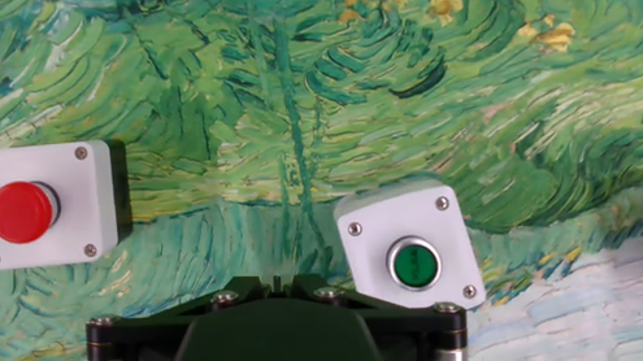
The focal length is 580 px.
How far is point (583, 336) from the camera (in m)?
0.41
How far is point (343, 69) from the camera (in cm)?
41.4
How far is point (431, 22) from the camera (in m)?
0.41
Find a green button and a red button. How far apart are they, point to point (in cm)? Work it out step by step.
Green button: pixel (415, 262), depth: about 33.1 cm
Red button: pixel (22, 212), depth: about 32.9 cm
Difference across the image: about 22.2 cm
Depth difference = 33.1 - 32.9 = 0.2 cm
Total distance = sqrt(difference across the image^2 + depth difference^2) = sqrt(22.2^2 + 0.2^2) = 22.2 cm
